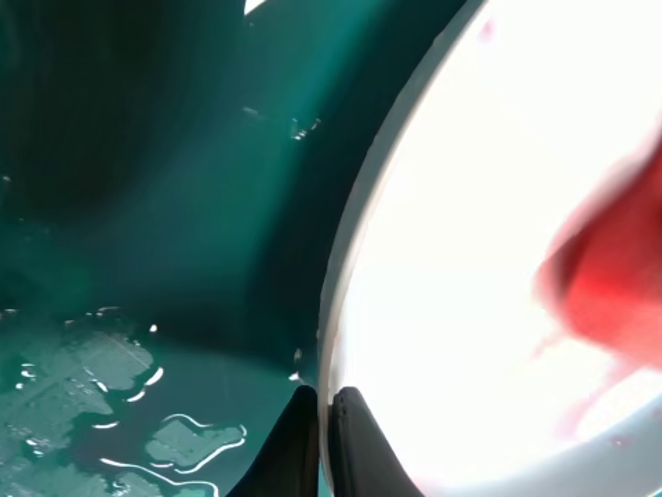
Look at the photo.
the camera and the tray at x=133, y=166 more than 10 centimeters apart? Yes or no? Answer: No
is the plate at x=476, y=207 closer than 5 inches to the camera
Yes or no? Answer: Yes
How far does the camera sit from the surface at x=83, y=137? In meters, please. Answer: 0.066 meters
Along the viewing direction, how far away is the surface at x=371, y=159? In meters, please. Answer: 0.083 meters
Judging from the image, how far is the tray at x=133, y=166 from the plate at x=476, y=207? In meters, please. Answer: 0.066 meters
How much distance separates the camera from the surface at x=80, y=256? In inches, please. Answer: 2.9 inches
